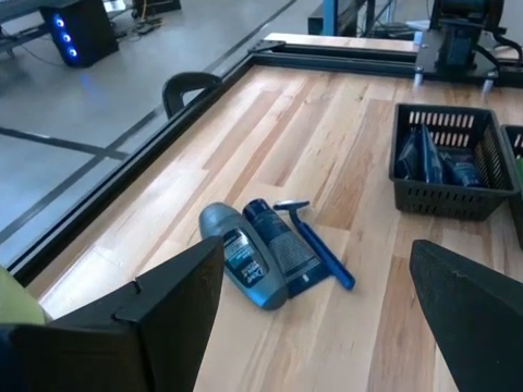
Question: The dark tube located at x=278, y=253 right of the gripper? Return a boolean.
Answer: false

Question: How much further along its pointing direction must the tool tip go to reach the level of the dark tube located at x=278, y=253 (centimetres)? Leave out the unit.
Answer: 19.0

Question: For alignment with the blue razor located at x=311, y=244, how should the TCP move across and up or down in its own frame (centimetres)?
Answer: right: 1.3, then down: 10.2

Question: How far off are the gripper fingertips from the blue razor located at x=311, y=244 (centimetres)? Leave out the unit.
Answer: 23.3

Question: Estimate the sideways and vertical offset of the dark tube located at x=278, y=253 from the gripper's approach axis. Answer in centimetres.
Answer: left: 1.8, then down: 10.1

